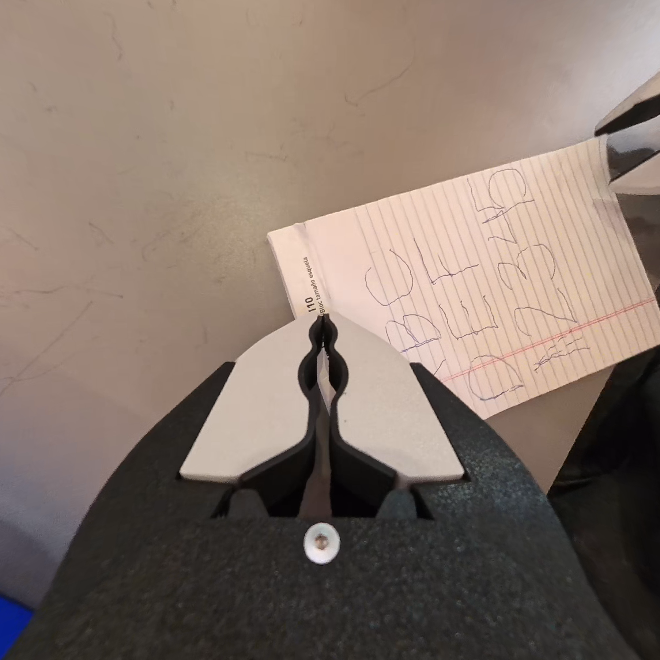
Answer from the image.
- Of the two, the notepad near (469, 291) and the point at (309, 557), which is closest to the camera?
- the point at (309, 557)
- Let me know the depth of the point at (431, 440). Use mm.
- ~70 mm
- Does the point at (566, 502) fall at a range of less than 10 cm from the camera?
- no
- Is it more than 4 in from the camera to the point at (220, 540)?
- no
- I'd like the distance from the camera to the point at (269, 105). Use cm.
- ~15.8 cm
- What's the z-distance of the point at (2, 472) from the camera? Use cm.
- ~12.4 cm
